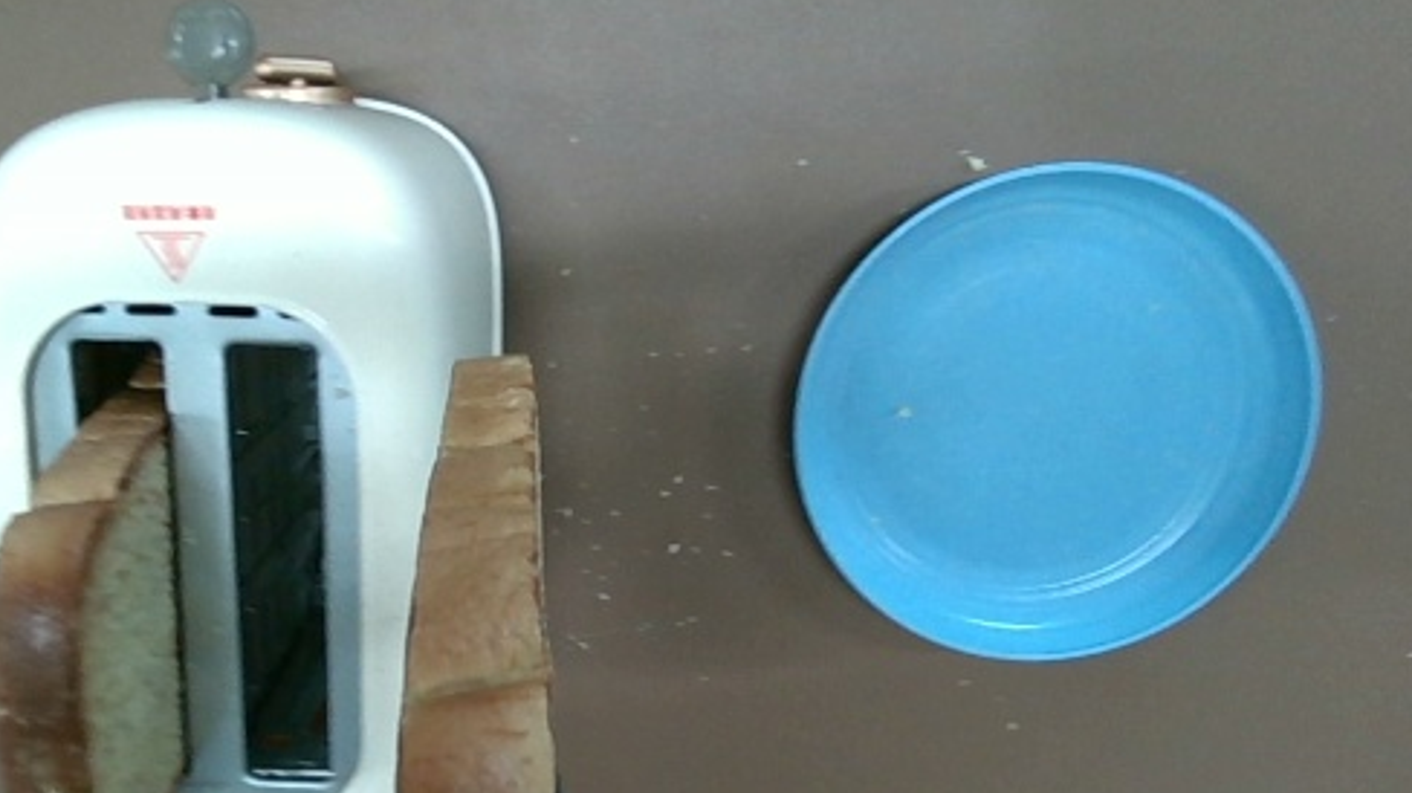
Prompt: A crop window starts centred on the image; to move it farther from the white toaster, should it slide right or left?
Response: right

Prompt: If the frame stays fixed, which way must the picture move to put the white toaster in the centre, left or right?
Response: right

